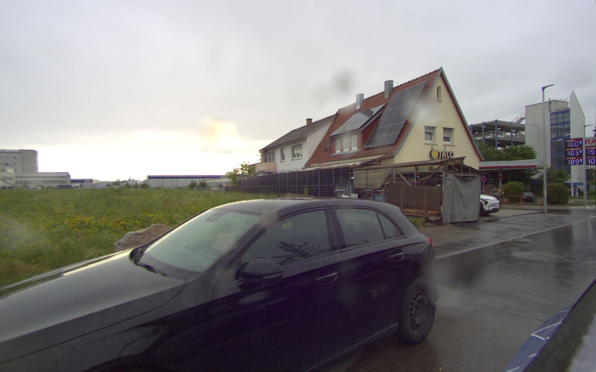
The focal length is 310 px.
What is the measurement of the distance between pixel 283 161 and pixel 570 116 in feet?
242

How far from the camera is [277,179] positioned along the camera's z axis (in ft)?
90.9

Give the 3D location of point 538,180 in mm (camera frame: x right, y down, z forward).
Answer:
(43980, -344, 55558)

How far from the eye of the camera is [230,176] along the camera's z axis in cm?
4313

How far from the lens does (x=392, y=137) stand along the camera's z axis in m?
20.3

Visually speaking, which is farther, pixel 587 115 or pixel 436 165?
pixel 587 115

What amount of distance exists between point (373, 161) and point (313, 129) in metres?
12.4

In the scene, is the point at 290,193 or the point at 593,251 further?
the point at 290,193

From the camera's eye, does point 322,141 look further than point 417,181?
Yes

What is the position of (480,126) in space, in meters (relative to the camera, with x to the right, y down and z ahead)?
(40.79, -11.82, 67.32)

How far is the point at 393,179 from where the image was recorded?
49.8ft

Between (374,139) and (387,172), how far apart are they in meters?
7.27

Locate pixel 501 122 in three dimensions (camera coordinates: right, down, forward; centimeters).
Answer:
(4305, -1205, 6409)

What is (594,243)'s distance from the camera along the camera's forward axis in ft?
28.2

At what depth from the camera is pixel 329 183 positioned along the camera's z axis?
784 inches

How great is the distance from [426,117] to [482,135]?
177ft

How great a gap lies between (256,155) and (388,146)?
21946 millimetres

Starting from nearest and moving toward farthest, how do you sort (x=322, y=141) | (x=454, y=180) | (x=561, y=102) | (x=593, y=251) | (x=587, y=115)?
1. (x=593, y=251)
2. (x=454, y=180)
3. (x=322, y=141)
4. (x=561, y=102)
5. (x=587, y=115)

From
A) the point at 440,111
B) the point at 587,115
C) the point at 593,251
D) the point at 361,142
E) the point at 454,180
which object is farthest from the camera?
the point at 587,115

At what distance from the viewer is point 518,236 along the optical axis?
9964 mm

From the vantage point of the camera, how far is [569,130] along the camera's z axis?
208 ft

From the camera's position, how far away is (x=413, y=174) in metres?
15.3

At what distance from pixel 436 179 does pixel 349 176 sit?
18.7 ft
